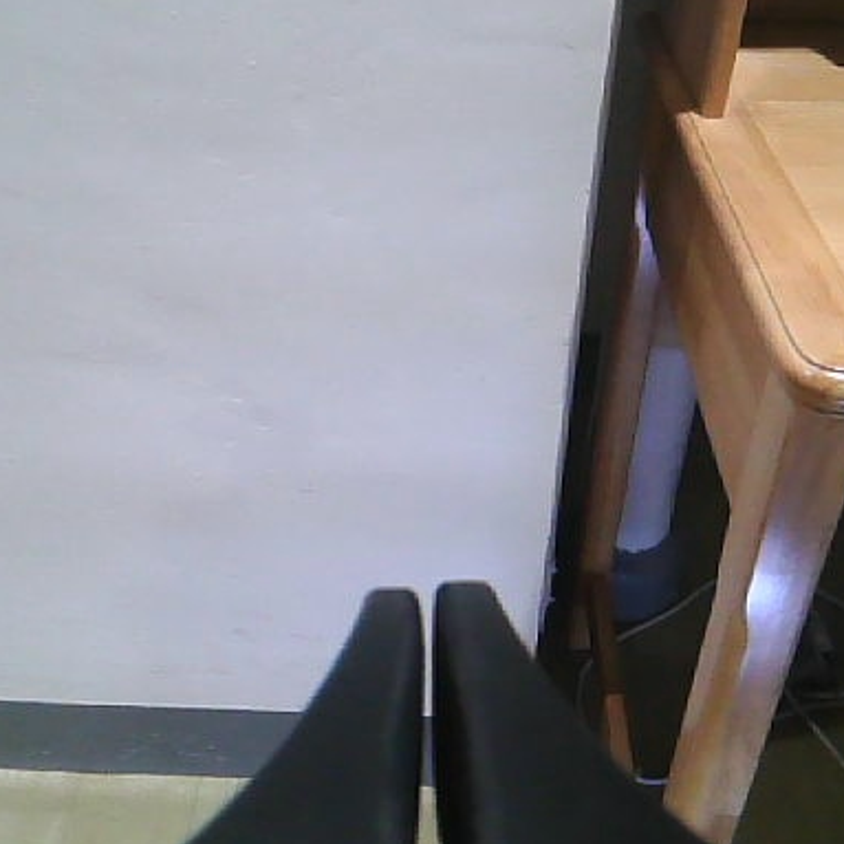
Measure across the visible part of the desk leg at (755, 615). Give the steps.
True size ~ 4.8 cm
Opposite edges: (714, 602), (798, 630)
Apparent size = sqrt((798 - 714)**2 + (630 - 602)**2) = 89 px
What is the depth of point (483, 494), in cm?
92.3
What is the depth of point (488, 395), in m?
0.861
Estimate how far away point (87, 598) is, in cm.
101.0
